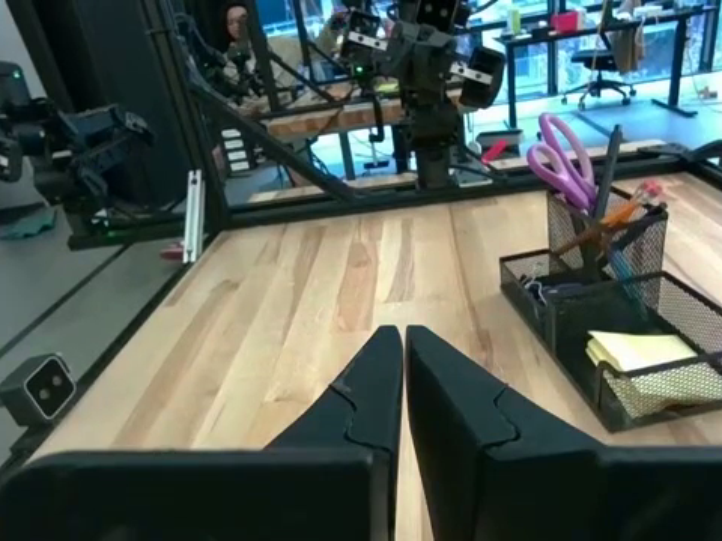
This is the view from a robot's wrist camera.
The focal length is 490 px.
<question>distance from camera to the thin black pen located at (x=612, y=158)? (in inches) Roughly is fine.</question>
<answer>18</answer>
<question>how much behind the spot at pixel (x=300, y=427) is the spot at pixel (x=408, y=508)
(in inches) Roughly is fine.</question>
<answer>9</answer>
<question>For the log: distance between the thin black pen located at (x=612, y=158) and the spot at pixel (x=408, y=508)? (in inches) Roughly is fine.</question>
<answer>14</answer>
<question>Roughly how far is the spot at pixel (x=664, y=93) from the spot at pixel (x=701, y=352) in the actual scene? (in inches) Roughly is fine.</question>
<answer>197</answer>
